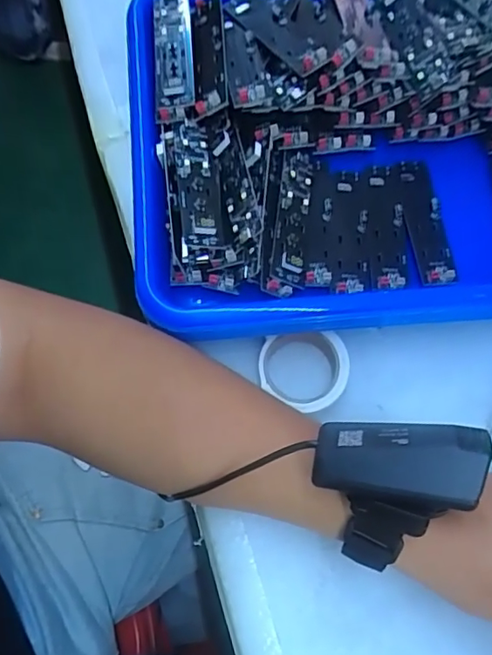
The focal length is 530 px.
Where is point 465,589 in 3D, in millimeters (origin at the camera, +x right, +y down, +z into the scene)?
(102, 121, 222)

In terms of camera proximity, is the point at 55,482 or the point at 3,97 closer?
the point at 55,482

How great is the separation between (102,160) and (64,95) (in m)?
1.251

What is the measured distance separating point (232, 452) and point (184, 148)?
19.7 centimetres

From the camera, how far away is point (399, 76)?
0.370 metres

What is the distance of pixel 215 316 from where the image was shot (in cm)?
30.7

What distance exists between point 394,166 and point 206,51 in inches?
5.52

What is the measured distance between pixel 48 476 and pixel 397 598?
321 millimetres

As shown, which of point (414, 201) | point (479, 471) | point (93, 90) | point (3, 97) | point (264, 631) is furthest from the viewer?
point (3, 97)

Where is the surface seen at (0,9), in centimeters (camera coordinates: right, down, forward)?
(-55.1, -67.9, 140.8)

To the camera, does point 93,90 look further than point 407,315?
Yes

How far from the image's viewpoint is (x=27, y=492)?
441 mm

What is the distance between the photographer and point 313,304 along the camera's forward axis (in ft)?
1.010

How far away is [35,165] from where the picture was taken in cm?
157.9

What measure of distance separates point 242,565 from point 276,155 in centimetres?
26.0

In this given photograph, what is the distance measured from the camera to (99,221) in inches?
62.18

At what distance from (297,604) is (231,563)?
0.045 meters

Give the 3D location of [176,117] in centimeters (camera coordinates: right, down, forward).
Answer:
(-4.3, -12.3, 37.1)

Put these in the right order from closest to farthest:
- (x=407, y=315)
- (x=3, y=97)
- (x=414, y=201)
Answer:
(x=407, y=315) → (x=414, y=201) → (x=3, y=97)

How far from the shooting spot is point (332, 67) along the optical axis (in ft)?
1.195

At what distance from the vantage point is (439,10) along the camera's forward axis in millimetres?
391

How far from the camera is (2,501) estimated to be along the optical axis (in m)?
0.446

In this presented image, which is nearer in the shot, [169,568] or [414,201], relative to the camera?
[414,201]
